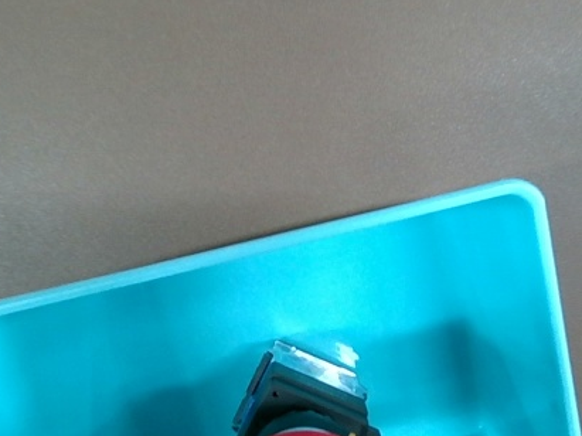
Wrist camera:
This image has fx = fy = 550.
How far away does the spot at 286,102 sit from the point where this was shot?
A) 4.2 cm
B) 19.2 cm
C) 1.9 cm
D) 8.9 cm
B
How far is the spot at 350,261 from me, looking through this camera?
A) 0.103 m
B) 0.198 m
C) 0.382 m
B
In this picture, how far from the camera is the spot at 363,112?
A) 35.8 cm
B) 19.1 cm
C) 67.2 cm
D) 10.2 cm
B
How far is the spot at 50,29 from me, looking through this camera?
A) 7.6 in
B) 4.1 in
A
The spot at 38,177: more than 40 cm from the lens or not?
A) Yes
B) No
B
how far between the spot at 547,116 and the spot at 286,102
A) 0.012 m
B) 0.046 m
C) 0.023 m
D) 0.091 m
D
